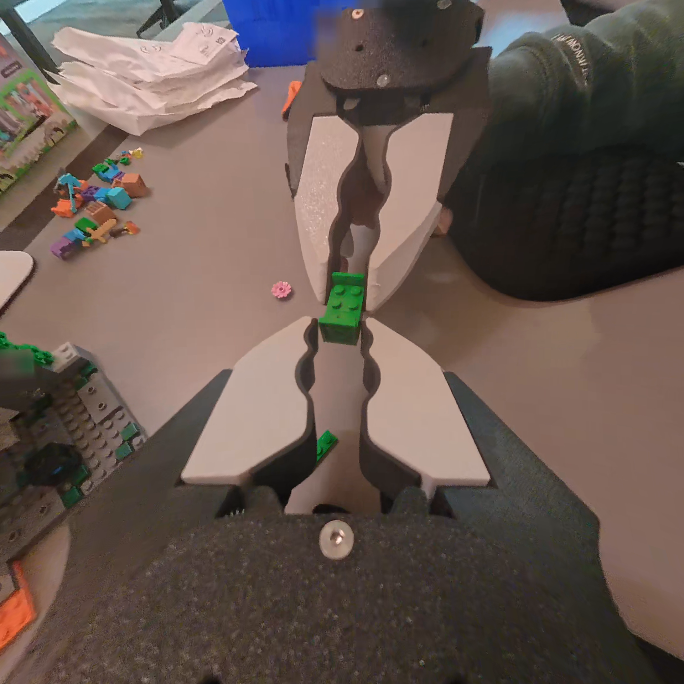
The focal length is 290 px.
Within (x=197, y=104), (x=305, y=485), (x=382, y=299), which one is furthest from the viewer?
(x=197, y=104)

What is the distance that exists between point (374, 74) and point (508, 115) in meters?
0.131

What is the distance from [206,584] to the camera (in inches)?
1.72

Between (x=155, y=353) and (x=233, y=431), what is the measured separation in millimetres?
174

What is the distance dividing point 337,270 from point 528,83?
20.1 cm

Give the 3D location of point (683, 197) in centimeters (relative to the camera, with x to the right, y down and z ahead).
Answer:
(24.2, -10.2, 20.3)

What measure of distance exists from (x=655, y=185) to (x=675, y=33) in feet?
0.308

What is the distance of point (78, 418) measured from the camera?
18.6 centimetres

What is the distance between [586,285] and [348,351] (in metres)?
0.162

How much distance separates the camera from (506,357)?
0.597 ft

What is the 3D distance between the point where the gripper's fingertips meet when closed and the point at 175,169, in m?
0.316

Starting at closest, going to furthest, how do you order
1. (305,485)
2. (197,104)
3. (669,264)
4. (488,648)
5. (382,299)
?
(488,648), (382,299), (305,485), (669,264), (197,104)

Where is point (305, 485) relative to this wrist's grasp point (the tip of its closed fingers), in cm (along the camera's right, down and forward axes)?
(-1.9, 8.8, 1.5)

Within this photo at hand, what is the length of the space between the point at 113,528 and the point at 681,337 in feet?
0.927

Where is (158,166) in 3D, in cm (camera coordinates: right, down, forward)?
(-20.9, -20.0, 32.7)

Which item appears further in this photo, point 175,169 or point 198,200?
point 175,169

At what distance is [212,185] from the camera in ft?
0.983

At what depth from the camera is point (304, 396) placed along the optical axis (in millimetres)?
84

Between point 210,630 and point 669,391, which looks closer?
point 210,630

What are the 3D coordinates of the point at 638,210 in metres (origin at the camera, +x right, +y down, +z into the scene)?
(0.210, -0.093, 0.203)

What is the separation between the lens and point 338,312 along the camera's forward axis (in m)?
0.127

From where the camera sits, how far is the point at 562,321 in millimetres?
190

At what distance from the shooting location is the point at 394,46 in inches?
5.24

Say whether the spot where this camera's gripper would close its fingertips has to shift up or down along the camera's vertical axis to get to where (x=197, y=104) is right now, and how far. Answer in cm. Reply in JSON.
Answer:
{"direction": "up", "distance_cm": 29.7}

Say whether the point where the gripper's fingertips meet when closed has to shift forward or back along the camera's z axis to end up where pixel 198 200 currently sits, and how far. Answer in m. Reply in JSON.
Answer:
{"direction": "forward", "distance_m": 0.147}

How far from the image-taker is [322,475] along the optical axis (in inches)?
6.30

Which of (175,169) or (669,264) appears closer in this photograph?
(669,264)
